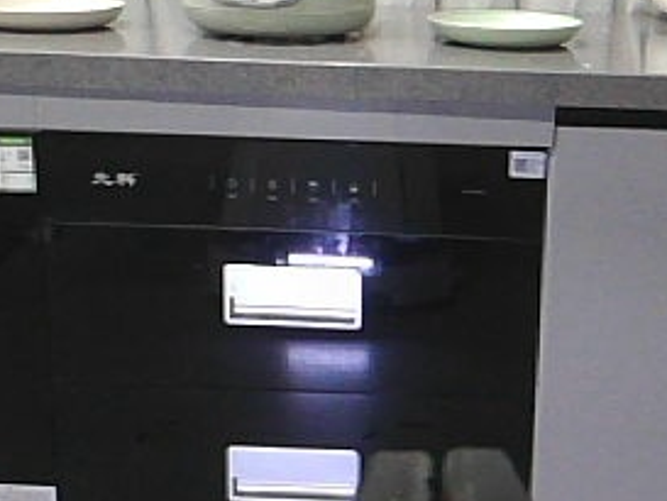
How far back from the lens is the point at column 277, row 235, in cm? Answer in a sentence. The range from the camera to the point at column 277, row 235 is 143.4 cm.
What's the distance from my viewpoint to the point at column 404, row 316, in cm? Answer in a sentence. The point at column 404, row 316 sits 144.8 cm from the camera.
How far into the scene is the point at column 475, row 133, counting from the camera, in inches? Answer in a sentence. The camera sees the point at column 475, row 133 at a depth of 53.8 in.
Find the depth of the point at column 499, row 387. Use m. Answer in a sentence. From where the picture was taken, the point at column 499, row 387 is about 1.463 m away.
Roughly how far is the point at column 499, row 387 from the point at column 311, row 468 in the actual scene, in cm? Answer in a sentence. The distance of the point at column 499, row 387 from the point at column 311, row 468 is about 26.0 cm.
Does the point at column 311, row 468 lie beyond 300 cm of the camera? nope
